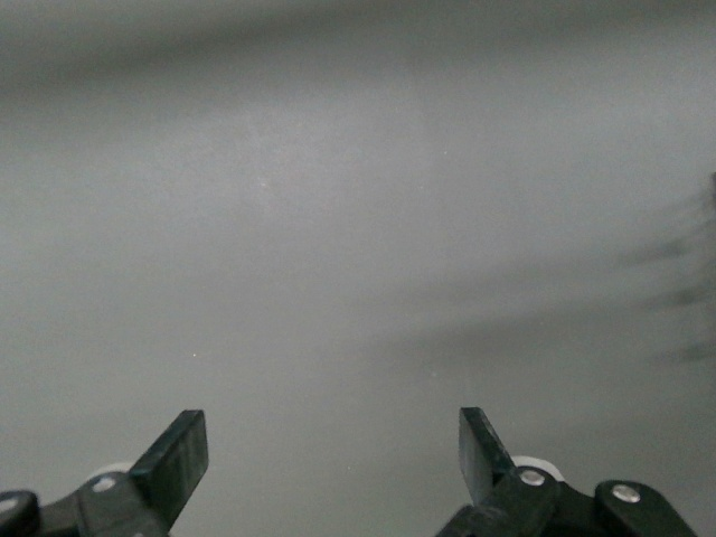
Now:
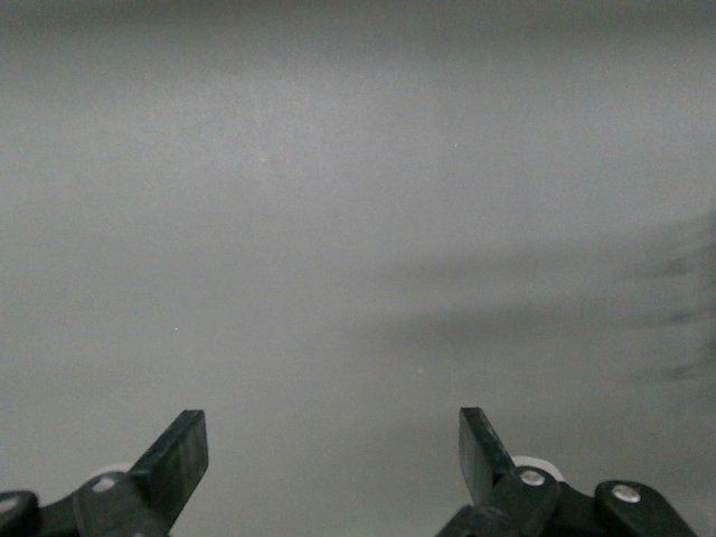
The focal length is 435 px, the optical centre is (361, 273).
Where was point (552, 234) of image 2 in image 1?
[548, 228]
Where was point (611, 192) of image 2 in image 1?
[601, 183]
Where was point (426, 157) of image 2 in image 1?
[419, 166]
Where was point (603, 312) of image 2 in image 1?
[608, 300]
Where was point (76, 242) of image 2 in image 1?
[94, 279]
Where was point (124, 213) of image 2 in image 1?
[137, 247]
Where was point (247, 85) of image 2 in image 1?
[243, 117]
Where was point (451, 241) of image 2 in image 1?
[451, 244]
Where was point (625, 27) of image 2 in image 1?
[594, 27]
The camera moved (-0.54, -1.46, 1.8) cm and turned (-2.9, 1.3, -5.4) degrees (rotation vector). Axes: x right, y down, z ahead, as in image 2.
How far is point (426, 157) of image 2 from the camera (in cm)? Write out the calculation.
Same point in image 1: (419, 166)
Lens distortion: small
Without the rotation = (419, 166) rotated by (2.9, -1.3, 5.4) degrees = (421, 148)
Shift in y = 148 − 157 = -9 px, too small to triangulate
Depth ≈ 51.7 cm
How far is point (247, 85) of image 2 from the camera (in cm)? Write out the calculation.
Same point in image 1: (243, 117)
Lens distortion: small
Without the rotation = (243, 117) rotated by (2.9, -1.3, 5.4) degrees = (247, 79)
Shift in y = 79 − 85 = -6 px, too small to triangulate
Depth ≈ 50.4 cm
